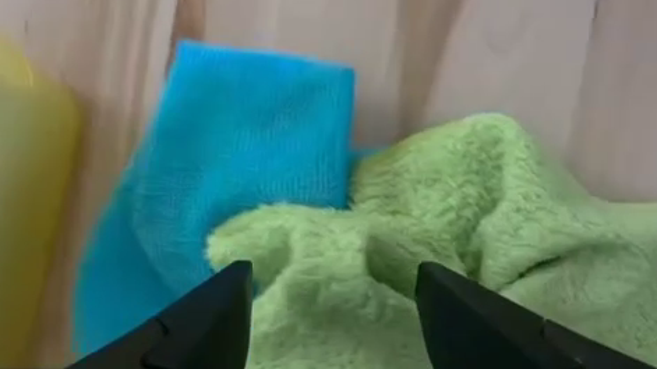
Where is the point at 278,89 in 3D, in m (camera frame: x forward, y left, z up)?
(0.143, 0.016, 0.030)

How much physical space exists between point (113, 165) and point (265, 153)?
0.267 ft

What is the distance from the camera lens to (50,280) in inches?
7.17

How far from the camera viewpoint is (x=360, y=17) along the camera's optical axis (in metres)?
0.19

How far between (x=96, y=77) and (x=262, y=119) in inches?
3.51

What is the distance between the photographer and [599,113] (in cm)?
19.5

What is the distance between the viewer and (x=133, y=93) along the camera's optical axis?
7.27 inches

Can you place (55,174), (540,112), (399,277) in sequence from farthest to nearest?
(540,112) → (55,174) → (399,277)

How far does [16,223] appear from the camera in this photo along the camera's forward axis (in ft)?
0.48

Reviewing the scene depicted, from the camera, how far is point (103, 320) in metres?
0.15

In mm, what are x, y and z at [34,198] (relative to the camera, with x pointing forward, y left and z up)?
(154, 105, -5)

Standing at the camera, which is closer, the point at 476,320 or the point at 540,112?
the point at 476,320

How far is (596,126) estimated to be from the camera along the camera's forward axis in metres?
0.20

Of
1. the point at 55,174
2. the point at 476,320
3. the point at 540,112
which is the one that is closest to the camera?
the point at 476,320

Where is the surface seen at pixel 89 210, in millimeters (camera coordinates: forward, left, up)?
(184, 101, -11)

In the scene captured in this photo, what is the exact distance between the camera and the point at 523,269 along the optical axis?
0.14m

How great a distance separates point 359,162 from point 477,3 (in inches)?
3.62

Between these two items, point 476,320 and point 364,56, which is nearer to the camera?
point 476,320

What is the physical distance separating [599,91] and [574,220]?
0.08 metres

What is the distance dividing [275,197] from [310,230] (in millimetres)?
21

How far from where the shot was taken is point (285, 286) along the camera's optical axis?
12.2cm

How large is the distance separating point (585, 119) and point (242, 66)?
0.14 metres

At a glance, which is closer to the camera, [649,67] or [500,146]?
[500,146]
